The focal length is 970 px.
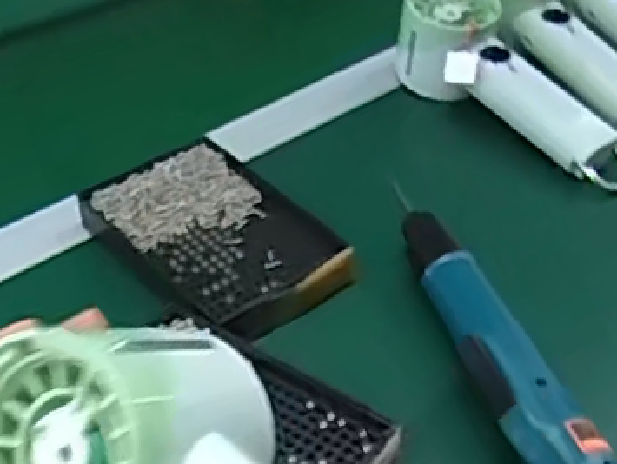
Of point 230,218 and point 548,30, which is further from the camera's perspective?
point 548,30

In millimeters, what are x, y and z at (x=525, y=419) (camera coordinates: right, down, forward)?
(94, 81, 410)

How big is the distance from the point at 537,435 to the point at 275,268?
0.180m

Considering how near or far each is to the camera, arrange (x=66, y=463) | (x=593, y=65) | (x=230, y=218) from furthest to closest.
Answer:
(x=593, y=65) → (x=230, y=218) → (x=66, y=463)

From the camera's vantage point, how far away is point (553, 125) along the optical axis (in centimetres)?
60.2

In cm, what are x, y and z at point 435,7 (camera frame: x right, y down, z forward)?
(8.6, -15.1, 66.2)

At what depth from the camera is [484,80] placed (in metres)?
0.633

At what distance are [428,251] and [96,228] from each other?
0.190 meters

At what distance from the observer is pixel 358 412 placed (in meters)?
0.444

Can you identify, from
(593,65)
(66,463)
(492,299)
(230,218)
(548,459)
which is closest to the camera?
(66,463)

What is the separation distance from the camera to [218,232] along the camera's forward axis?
1.799 feet

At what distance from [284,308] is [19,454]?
0.254 meters

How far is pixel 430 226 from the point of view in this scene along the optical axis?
0.527 m

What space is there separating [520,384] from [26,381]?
0.792 ft

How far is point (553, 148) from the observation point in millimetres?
597

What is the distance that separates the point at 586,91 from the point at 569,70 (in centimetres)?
1.9

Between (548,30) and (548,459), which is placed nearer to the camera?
(548,459)

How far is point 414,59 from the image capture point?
2.147ft

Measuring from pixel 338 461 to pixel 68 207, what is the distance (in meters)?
0.235

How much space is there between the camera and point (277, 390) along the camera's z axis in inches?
18.14

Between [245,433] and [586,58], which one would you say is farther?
[586,58]

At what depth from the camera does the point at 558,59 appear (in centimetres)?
67.0

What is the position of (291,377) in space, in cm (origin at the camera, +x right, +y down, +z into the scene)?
(-0.8, 7.0, 46.5)
